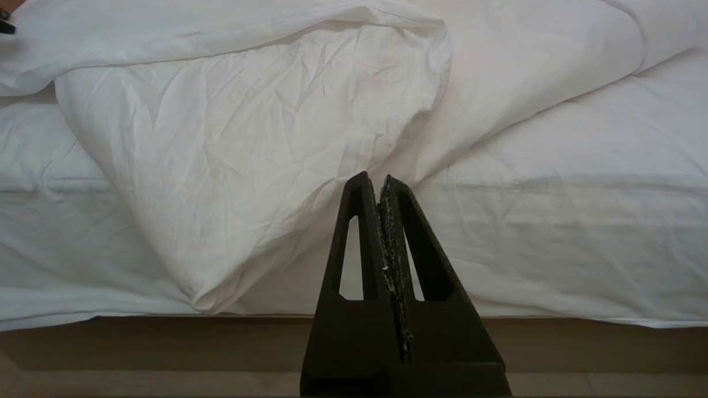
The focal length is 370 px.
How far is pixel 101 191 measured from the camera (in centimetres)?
44.1

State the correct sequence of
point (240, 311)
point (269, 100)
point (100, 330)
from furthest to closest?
point (100, 330), point (240, 311), point (269, 100)

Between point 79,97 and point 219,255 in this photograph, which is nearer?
point 219,255

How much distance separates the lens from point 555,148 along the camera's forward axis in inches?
17.17

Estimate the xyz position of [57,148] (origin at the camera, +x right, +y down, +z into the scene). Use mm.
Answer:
(-359, -62, 448)

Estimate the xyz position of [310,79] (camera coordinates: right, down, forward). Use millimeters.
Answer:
(-41, -113, 355)

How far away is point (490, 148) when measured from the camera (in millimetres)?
430

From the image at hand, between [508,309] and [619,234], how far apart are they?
0.560 ft

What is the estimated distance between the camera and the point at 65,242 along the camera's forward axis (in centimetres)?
48.6

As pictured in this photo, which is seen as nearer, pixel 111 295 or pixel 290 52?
pixel 290 52

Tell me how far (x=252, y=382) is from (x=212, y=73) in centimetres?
64.3

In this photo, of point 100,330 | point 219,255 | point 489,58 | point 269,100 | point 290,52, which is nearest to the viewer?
point 219,255

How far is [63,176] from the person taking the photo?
0.439 meters

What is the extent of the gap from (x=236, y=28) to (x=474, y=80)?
272mm

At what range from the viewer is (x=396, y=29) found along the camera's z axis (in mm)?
398

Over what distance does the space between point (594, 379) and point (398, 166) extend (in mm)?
715

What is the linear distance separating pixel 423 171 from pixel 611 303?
38.2 cm

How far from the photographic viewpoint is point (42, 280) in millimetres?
526

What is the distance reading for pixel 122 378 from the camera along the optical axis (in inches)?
30.33

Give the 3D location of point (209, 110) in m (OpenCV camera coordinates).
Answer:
(-0.138, -0.085, 0.355)

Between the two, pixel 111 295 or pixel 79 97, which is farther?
pixel 111 295

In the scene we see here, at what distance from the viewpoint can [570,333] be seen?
68.0 cm

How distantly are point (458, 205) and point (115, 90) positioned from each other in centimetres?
39.9
